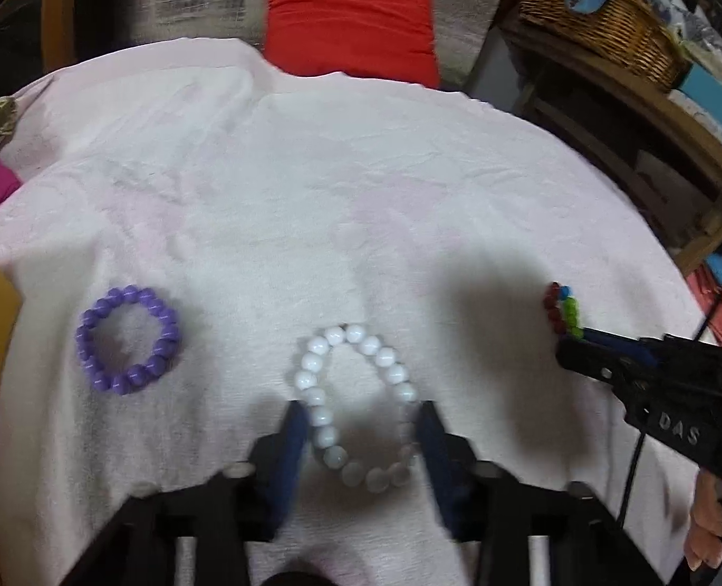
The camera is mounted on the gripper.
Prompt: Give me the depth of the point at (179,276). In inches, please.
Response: Somewhere near 6.0 in.

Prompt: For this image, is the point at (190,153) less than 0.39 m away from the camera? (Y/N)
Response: Y

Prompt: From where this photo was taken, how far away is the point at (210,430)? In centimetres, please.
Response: About 11.1 cm.

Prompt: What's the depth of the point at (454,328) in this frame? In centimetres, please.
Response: Depth: 16.2 cm.

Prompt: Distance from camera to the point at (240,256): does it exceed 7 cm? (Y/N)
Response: Y

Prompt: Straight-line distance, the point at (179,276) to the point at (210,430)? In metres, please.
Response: Estimated: 0.085 m.

